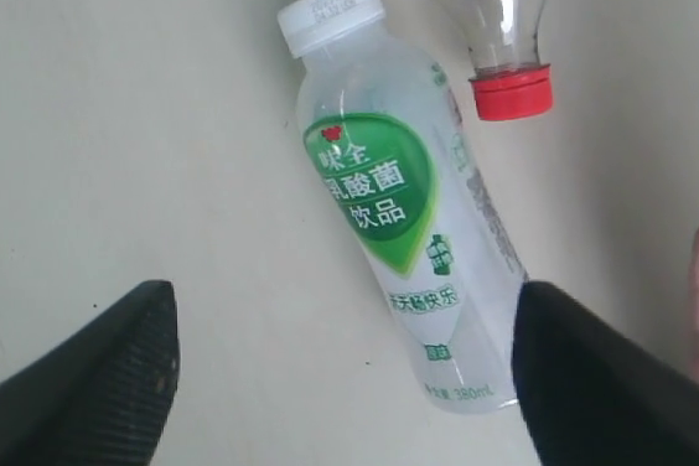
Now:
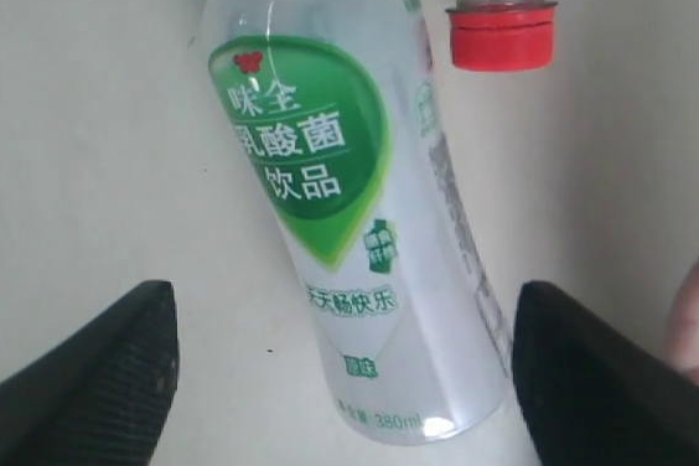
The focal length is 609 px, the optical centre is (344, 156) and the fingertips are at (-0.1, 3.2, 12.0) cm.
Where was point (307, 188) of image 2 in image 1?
[381, 217]
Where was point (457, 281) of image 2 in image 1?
[503, 279]
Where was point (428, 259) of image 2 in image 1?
[477, 262]
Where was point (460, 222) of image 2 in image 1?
[500, 234]
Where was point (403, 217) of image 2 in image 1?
[454, 231]
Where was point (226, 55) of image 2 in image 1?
[315, 131]
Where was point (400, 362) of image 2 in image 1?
[468, 344]
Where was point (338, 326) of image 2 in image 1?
[417, 321]
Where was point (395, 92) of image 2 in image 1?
[436, 142]
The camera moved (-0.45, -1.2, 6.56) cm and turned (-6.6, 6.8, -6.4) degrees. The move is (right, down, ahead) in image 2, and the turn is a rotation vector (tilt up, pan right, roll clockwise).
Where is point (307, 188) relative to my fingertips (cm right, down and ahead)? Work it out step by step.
Match in image 1: (381, 217)
Lens distortion: small
With the camera's turn undone = (381, 217) rotated by (6.6, -6.8, 6.4) degrees = (306, 146)
Parallax in y = 146 − 188 = -42 px
Pixels from centre = 146 − 156 = -10 px
Depth = (focal length × move down − pixels from centre × move ahead) / parallax = (609 × (-1.2) − (-10) × 6.56) / (-42) = (-730.8 − (-65.6)) / (-42) = -665.2 / (-42) = 15.8 cm
Right of the camera = (x − centre x) × depth / focal length = (307 − 344) × 15.8 / 609 = -1.0 cm
Down from the camera = (y − centre y) × depth / focal length = (188 − 156) × 15.8 / 609 = 0.8 cm
Offset = (right, down, depth) − fingertips = (-1.0, 0.8, 15.8) − (-0.1, 3.2, 12.0) = (-0.9, -2.4, 3.8) cm
Would closing now pinch that exact spot? no
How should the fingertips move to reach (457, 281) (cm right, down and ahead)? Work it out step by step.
Match in image 1: (503, 279)
Lens distortion: small
With the camera's turn undone = (503, 279) rotated by (6.6, -6.8, 6.4) degrees = (416, 218)
Parallax in y = 218 − 281 = -63 px
Pixels from centre = 218 − 156 = 62 px
Depth = (focal length × move down − pixels from centre × move ahead) / parallax = (609 × (-1.2) − 62 × 6.56) / (-63) = (-730.8 − 406.72) / (-63) = -1137.52 / (-63) = 18.1 cm
Right of the camera = (x − centre x) × depth / focal length = (457 − 344) × 18.1 / 609 = 3.4 cm
Down from the camera = (y − centre y) × depth / focal length = (281 − 156) × 18.1 / 609 = 3.7 cm
Offset = (right, down, depth) − fingertips = (3.4, 3.7, 18.1) − (-0.1, 3.2, 12.0) = (3.5, 0.5, 6.1) cm
Would closing now pinch that exact spot? no
